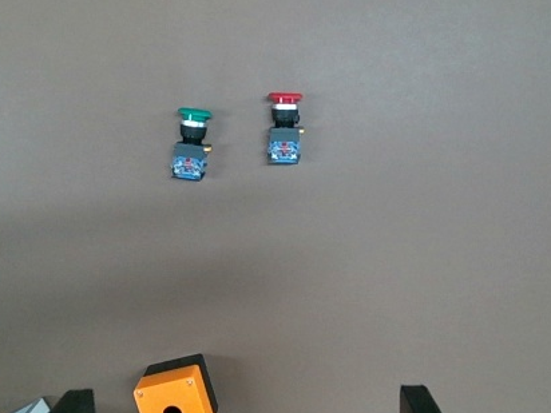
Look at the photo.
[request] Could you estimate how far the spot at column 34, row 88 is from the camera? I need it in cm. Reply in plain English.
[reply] Maybe 59.2 cm.
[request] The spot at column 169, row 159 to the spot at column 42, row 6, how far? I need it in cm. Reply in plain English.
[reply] Looks like 22.0 cm.
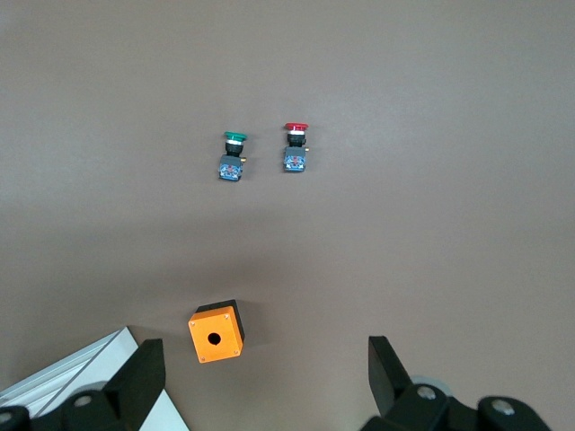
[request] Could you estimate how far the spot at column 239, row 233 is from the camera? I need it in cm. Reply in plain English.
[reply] Maybe 61.4 cm.
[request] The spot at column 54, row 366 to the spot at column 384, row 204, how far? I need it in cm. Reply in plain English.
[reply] Looks like 66.7 cm.
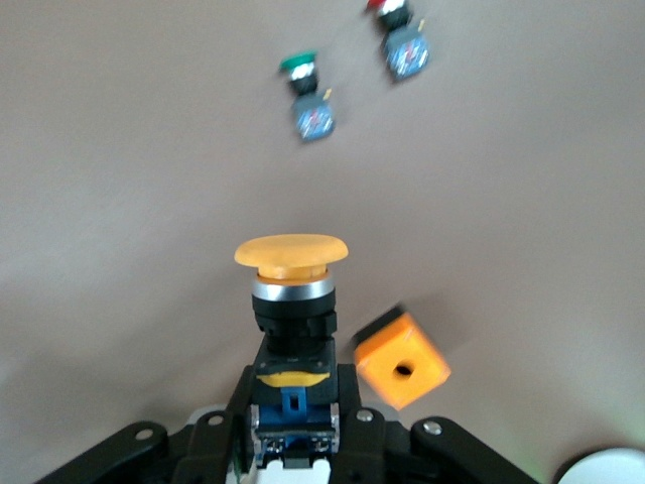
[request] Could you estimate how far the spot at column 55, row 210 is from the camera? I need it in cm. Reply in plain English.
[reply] Maybe 43.7 cm.
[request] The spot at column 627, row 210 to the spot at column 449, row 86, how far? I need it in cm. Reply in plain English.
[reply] Looks like 24.8 cm.
